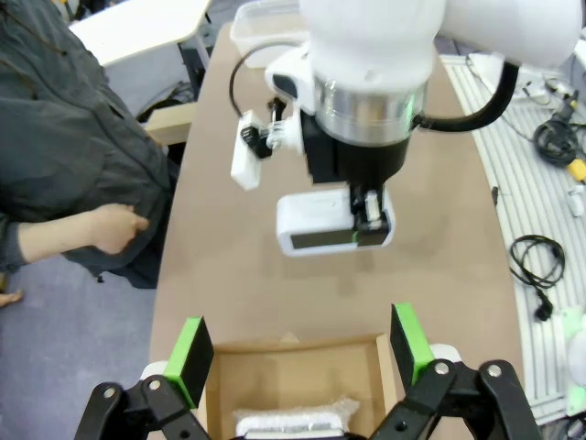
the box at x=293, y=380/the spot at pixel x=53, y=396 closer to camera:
the box at x=293, y=380
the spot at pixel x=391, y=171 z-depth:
10.8 inches
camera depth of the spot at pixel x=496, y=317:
17.5 inches
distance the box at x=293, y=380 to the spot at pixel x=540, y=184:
29.1 inches
